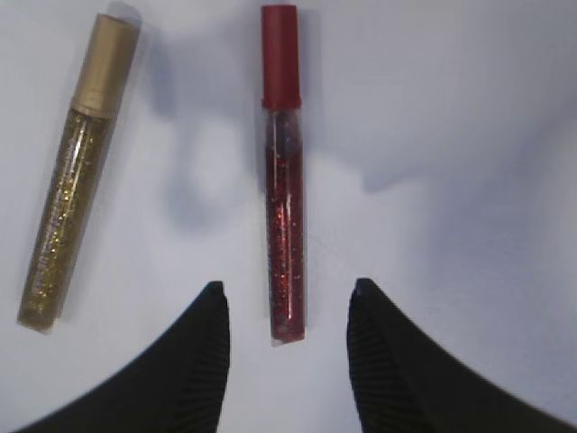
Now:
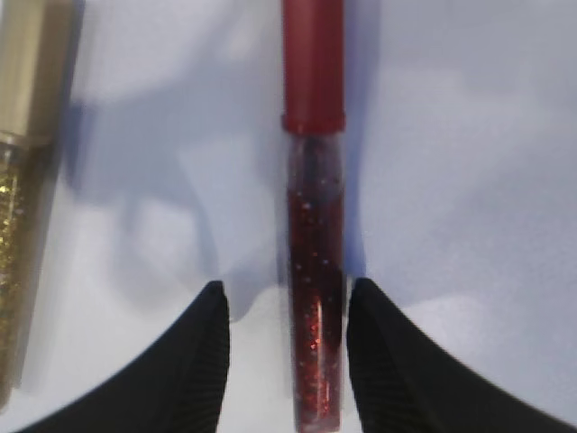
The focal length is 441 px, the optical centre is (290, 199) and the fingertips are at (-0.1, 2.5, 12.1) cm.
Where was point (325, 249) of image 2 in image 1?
[290, 187]
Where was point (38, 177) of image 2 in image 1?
[101, 140]
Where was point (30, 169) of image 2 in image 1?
[98, 133]
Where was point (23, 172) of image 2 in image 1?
[93, 135]
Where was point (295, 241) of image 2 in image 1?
[270, 182]
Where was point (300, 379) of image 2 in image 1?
[274, 289]
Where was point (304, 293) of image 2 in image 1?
[277, 220]
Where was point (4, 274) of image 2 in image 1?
[69, 209]
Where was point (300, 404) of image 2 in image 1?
[274, 310]
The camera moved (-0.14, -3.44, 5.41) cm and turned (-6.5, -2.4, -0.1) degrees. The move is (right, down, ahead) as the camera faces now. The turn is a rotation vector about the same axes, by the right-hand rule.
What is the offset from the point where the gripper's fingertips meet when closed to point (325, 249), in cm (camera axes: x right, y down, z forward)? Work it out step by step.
In image 1: (290, 187)
Lens distortion: small
Corrected for the turn = (290, 187) rotated by (6.5, 2.4, 0.1) degrees = (309, 137)
Parallax in y = 137 - 249 = -112 px
Pixels from centre = 137 - 199 = -62 px
Depth = (focal length × move down - pixels from centre × move ahead) / parallax = (441 × (-3.44) - (-62) × 5.41) / (-112) = (-1517.04 - (-335.42)) / (-112) = -1181.62 / (-112) = 10.6 cm
Right of the camera = (x - centre x) × depth / focal length = (325 - 290) × 10.6 / 441 = 0.8 cm
Down from the camera = (y - centre y) × depth / focal length = (249 - 199) × 10.6 / 441 = 1.2 cm
From the fingertips = (right, down, depth) - fingertips = (0.8, 1.2, 10.6) - (-0.1, 2.5, 12.1) = (0.9, -1.3, -1.5) cm
If I closed now, would that point be between the fingertips? no
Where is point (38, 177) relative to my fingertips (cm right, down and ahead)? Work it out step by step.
In image 1: (101, 140)
Lens distortion: small
Corrected for the turn = (101, 140) rotated by (6.5, 2.4, 0.1) degrees = (119, 89)
Parallax in y = 89 - 177 = -88 px
Pixels from centre = 89 - 199 = -110 px
Depth = (focal length × move down - pixels from centre × move ahead) / parallax = (441 × (-3.44) - (-110) × 5.41) / (-88) = (-1517.04 - (-595.1)) / (-88) = -921.94 / (-88) = 10.5 cm
Right of the camera = (x - centre x) × depth / focal length = (38 - 290) × 10.5 / 441 = -6.0 cm
Down from the camera = (y - centre y) × depth / focal length = (177 - 199) × 10.5 / 441 = -0.5 cm
From the fingertips = (right, down, depth) - fingertips = (-6.0, -0.5, 10.5) - (-0.1, 2.5, 12.1) = (-5.9, -3.0, -1.6) cm
If I closed now, would that point be between the fingertips? no
